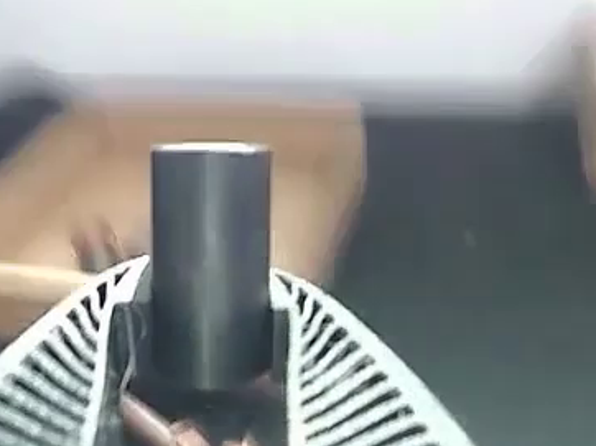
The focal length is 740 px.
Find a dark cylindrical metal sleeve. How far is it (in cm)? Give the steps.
Pixel: (209, 218)
Edges: (210, 142), (212, 392)
Apparent size = sqrt((212 - 210)^2 + (392 - 142)^2) = 250 px
Actual size: about 3.7 cm
Depth = focal length * actual size / apparent size = 740 * 3.7 / 250 = 11.0 cm
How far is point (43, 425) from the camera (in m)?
0.091
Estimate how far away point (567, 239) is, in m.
0.344
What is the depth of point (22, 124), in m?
0.506
